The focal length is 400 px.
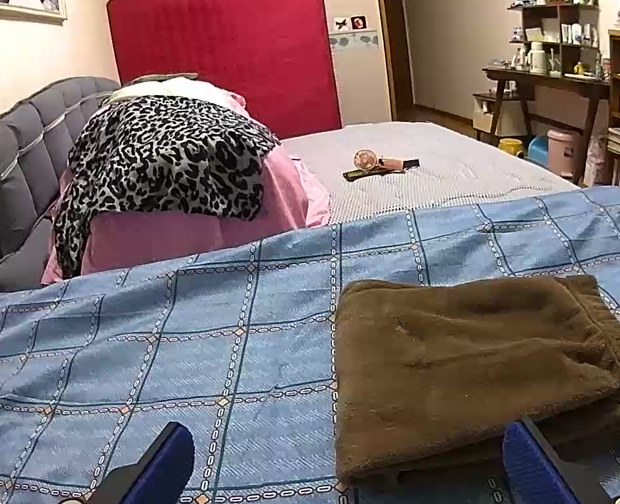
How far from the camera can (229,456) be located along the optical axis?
35.5 centimetres

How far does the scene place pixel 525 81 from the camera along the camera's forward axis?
2.611m

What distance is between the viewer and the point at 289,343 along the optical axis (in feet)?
1.663

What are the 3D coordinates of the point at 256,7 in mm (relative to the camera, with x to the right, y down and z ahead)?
(-492, -2069, 2944)

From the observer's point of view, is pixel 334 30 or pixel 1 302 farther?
pixel 334 30

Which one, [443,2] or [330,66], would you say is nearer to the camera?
[330,66]

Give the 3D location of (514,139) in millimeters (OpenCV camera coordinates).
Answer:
(1743, -1045, 3140)

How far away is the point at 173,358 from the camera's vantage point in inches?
19.98

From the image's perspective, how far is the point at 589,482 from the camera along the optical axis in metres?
0.066

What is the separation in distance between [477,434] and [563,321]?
0.167 meters

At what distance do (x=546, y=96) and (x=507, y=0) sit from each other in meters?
1.050

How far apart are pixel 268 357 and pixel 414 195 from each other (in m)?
1.029

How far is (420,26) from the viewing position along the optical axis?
4952mm

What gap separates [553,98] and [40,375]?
3624mm

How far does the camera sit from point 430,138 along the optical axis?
216.7 centimetres

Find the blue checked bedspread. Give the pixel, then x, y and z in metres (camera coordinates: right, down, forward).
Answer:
(223, 403), at (-0.100, 0.165, 0.423)

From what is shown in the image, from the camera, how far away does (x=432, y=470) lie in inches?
12.00

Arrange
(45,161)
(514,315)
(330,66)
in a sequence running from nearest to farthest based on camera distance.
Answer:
(514,315)
(45,161)
(330,66)
